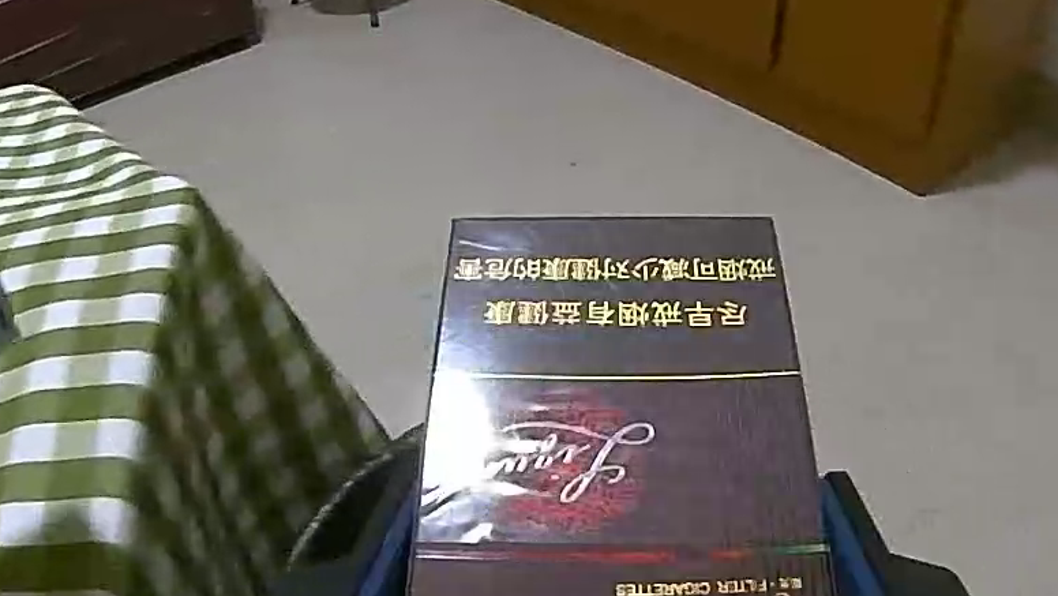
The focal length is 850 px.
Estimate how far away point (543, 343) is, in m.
0.115
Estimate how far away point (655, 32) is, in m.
1.596
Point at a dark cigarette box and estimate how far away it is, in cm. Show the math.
Location: (619, 563)
Opposite edges: (421, 497), (818, 497)
Size in the image = 818 - 421 = 397 px
True size: about 4.9 cm
Depth = focal length * true size / size in the image = 850 * 4.9 / 397 = 10.5 cm
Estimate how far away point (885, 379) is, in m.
0.999
